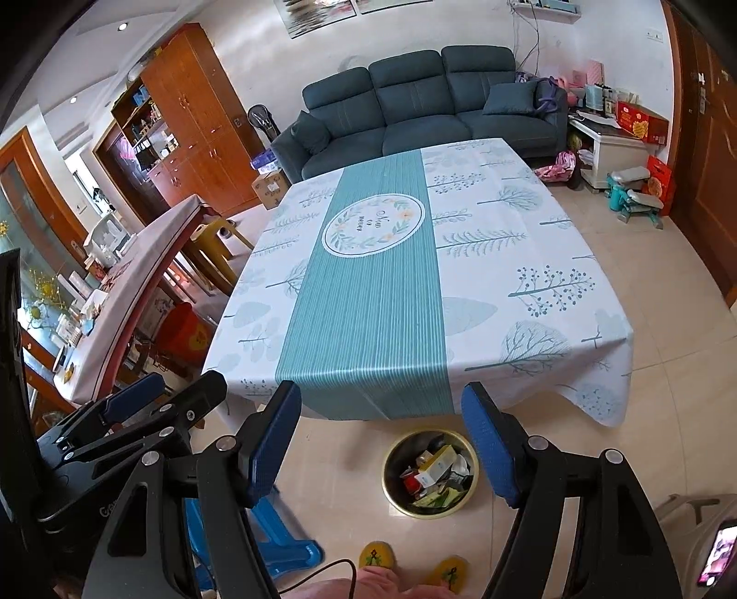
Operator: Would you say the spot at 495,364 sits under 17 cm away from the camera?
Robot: no
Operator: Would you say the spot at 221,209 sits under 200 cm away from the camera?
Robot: no
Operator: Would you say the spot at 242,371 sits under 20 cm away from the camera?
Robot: no
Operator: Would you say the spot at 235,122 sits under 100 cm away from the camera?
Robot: no
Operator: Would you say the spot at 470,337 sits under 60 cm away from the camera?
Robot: yes
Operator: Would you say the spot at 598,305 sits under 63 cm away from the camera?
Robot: yes
